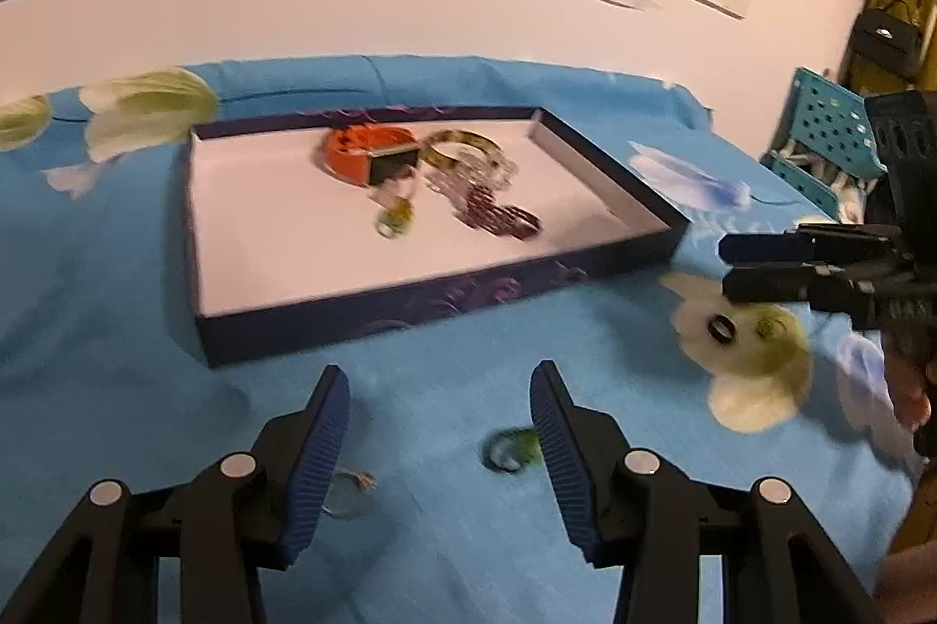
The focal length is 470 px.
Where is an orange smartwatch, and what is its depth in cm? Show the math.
Pixel: (347, 157)
Opposite edges: (324, 155), (419, 155)
Span in pixels = 419 - 324 = 95 px
True span ~ 6.4 cm
Distance = focal length * true span / span in pixels = 470 * 6.4 / 95 = 31.7 cm
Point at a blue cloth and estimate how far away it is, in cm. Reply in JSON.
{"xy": [435, 601], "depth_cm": 12.1}
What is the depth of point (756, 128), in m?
0.805
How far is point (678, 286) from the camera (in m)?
0.275
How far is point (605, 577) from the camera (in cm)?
13.1
